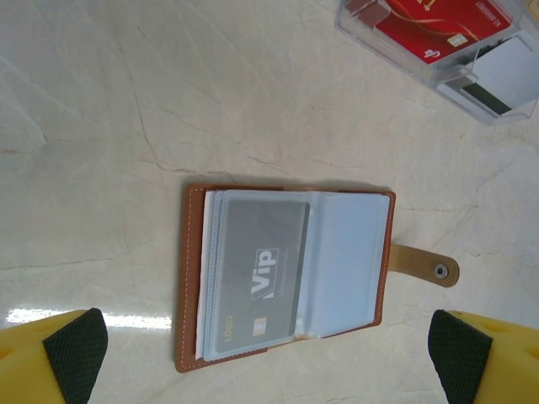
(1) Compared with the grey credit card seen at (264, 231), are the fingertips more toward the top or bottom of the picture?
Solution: bottom
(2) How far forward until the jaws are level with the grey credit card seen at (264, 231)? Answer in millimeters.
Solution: 91
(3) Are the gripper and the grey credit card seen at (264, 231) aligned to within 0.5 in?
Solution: no
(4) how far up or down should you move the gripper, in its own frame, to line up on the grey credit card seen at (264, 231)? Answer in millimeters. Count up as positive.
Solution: -23
